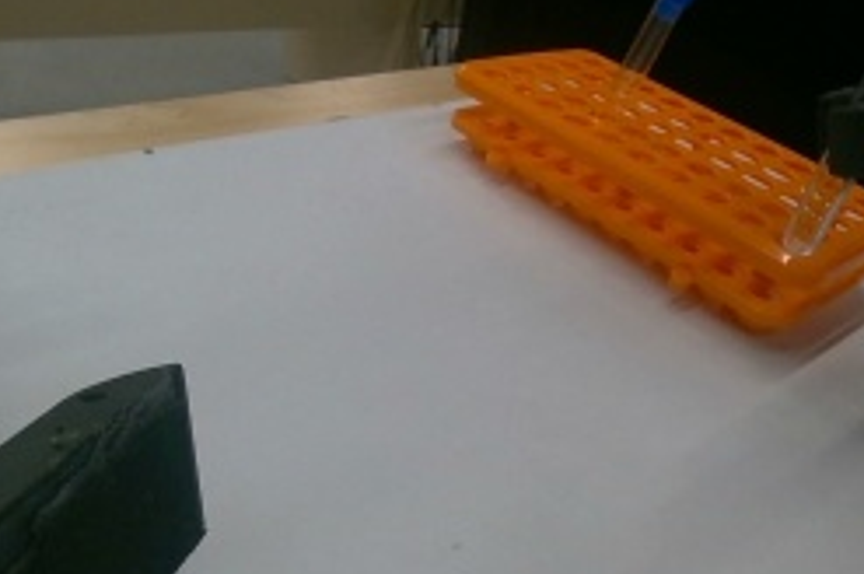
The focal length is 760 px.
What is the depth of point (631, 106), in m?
0.446
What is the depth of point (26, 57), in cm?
181.8
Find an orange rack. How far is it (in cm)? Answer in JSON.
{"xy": [687, 187], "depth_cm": 37.3}
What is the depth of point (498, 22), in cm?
145.0
